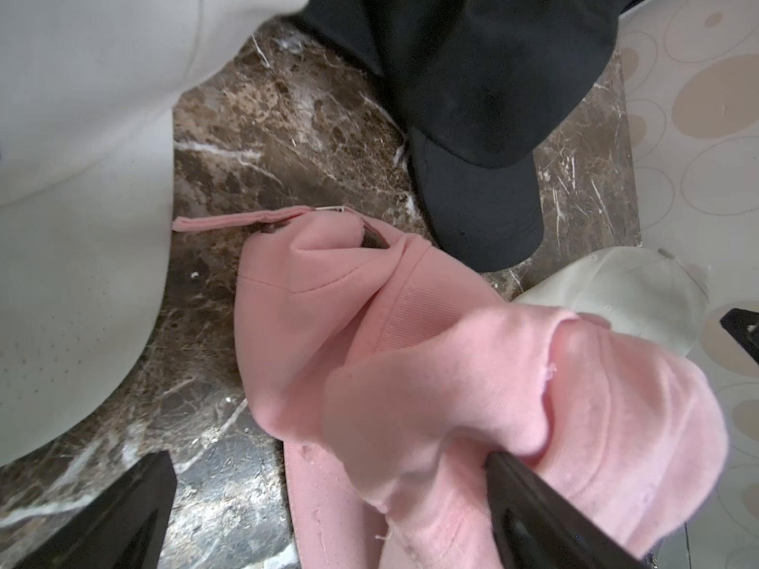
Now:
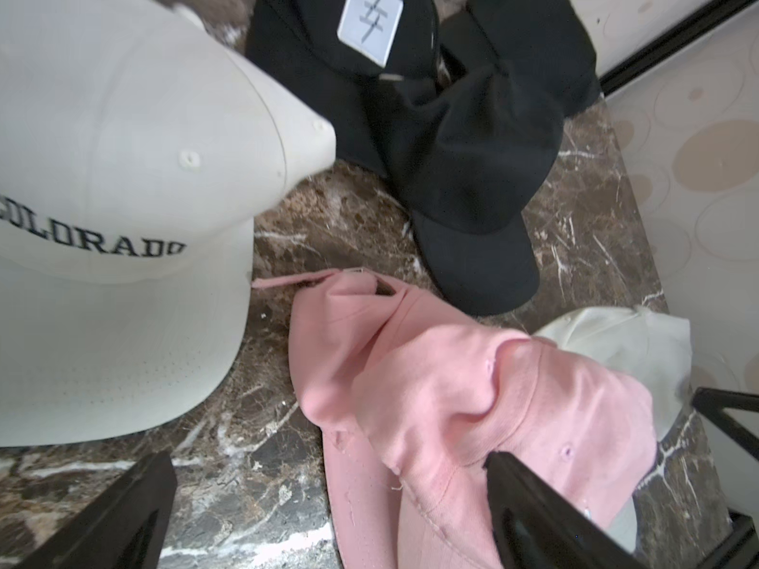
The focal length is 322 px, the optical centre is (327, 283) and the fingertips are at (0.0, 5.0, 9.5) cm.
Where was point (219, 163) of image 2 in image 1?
out of view
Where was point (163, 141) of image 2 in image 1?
out of view
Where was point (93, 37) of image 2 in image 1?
out of view
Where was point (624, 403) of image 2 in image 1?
[714, 413]
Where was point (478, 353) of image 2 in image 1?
[532, 357]
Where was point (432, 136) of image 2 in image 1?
[459, 3]
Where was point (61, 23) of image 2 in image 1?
out of view
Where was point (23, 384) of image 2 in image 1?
out of view
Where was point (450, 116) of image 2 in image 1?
out of view
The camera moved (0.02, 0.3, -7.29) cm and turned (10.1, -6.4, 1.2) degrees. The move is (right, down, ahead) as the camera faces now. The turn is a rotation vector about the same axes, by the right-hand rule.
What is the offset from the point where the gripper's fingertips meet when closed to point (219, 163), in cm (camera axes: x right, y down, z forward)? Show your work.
In image 1: out of view, so can't triangulate
Depth ≈ 13.0 cm
Right of the camera ≈ -4.4 cm
Down from the camera ≈ -4.6 cm
Offset = (right, down, depth) − fingertips = (-4.4, -4.6, 13.0) − (0.0, 5.0, 9.5) = (-4.4, -9.6, 3.5) cm
Is that point where the fingertips would close? no
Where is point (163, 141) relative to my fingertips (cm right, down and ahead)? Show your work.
In image 1: out of view, so can't triangulate
Depth ≈ 11.9 cm
Right of the camera ≈ -6.1 cm
Down from the camera ≈ -4.9 cm
Offset = (right, down, depth) − fingertips = (-6.1, -4.9, 11.9) − (0.0, 5.0, 9.5) = (-6.1, -9.9, 2.4) cm
Is that point where the fingertips would close? no
